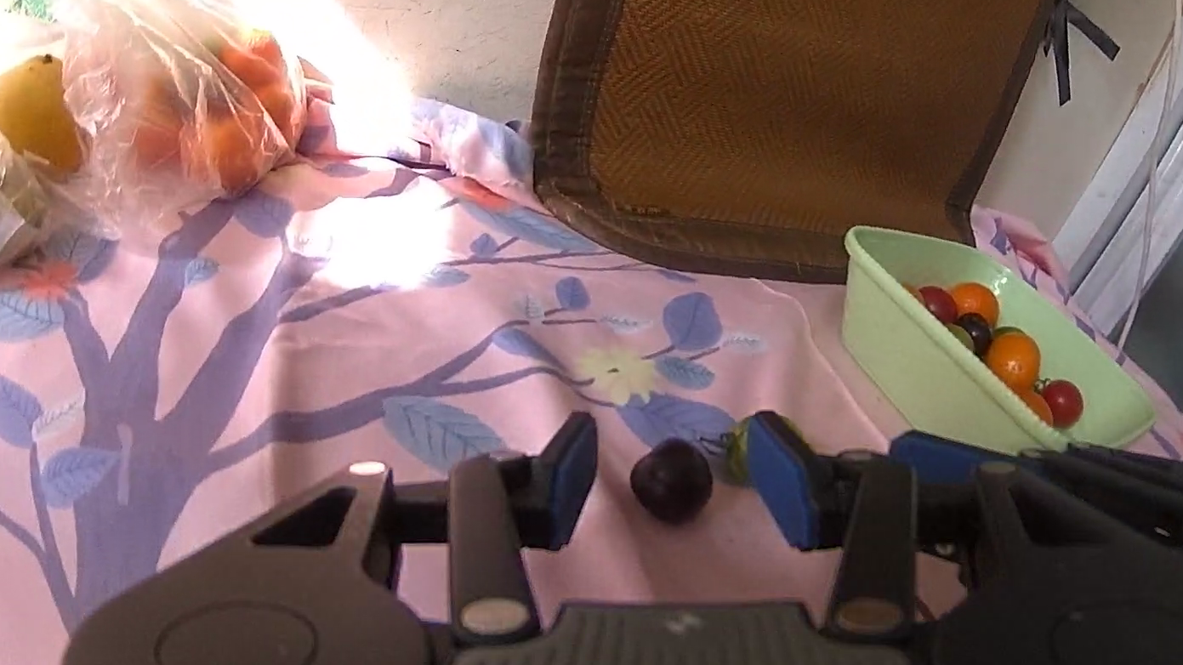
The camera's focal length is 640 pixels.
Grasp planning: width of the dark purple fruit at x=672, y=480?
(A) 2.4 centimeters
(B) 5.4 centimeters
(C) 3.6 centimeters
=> (A) 2.4 centimeters
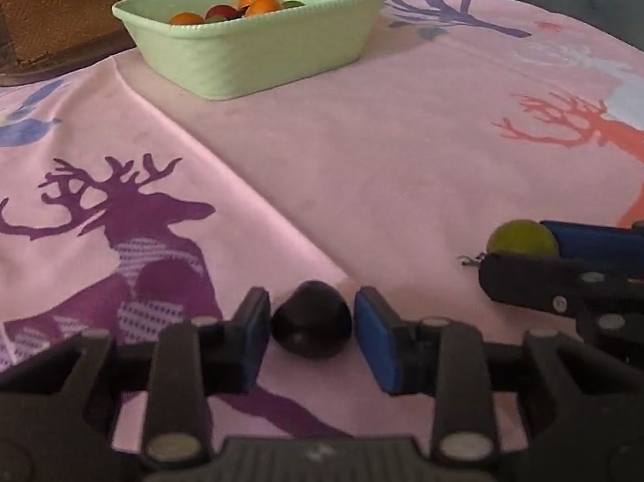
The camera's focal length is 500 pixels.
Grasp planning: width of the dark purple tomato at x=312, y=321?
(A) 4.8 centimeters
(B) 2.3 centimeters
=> (B) 2.3 centimeters
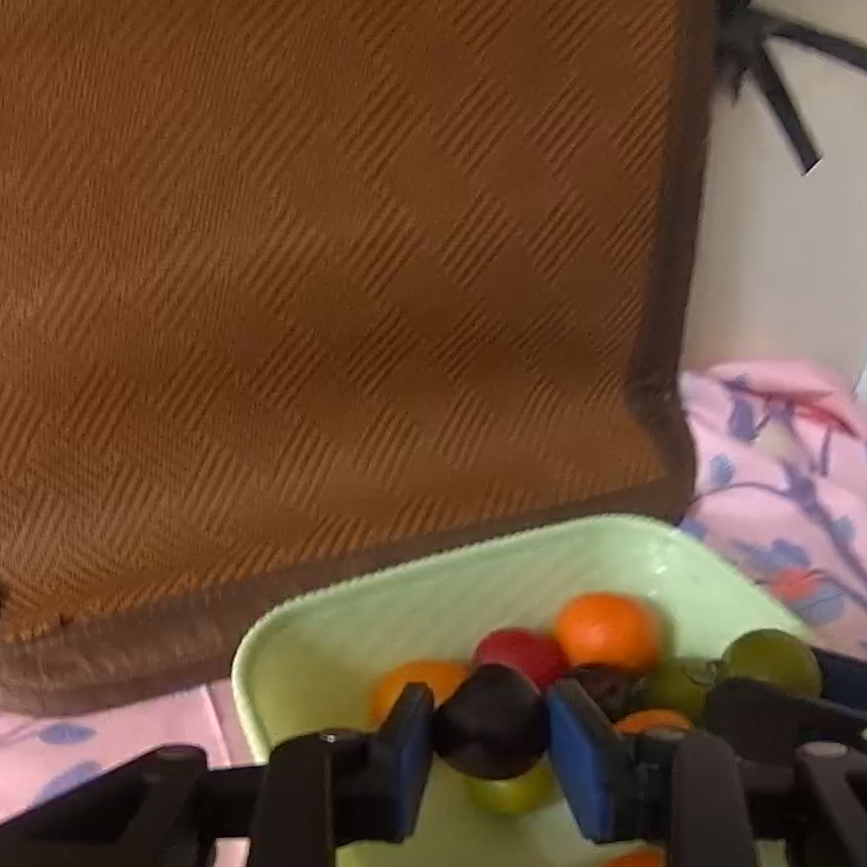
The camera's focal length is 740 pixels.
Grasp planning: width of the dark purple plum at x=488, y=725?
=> 2.2 centimeters
